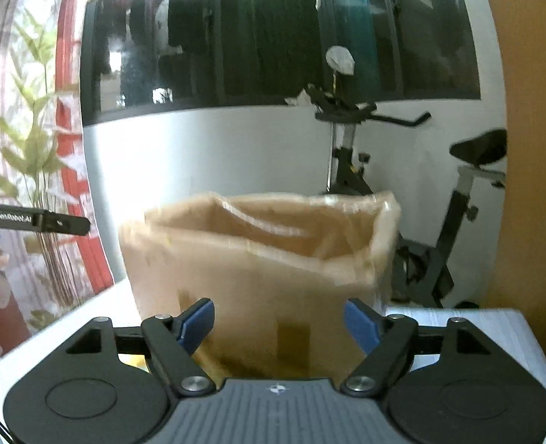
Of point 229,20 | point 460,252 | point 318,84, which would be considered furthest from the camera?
point 318,84

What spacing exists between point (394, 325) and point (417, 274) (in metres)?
1.059

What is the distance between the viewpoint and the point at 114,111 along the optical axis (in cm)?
111.6

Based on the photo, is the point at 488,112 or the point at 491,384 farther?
the point at 488,112

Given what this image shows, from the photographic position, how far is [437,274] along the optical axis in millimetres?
904

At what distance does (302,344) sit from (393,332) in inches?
5.67

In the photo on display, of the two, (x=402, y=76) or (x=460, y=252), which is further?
(x=402, y=76)

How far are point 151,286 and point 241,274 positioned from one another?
0.137 m

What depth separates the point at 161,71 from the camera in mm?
1222

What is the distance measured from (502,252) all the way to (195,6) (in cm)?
175.5

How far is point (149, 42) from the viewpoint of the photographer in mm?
1153

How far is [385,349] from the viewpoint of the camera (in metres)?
0.068

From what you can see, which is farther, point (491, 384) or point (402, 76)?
point (402, 76)

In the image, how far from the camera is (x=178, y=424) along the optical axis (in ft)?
0.133

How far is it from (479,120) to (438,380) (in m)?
1.187

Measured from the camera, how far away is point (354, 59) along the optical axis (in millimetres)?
1513

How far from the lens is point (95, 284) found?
30.37 inches

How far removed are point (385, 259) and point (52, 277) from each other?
2.760ft

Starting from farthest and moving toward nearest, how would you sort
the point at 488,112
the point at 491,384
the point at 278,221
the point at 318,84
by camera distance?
the point at 318,84 → the point at 488,112 → the point at 278,221 → the point at 491,384

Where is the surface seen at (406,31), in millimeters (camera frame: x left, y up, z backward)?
(-691, 1010, -1099)

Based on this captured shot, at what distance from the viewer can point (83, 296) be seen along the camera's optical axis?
0.719m

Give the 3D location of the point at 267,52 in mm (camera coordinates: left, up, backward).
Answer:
(38, 1012, -1460)

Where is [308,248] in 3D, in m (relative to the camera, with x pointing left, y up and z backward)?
(-0.050, -0.037, -0.399)
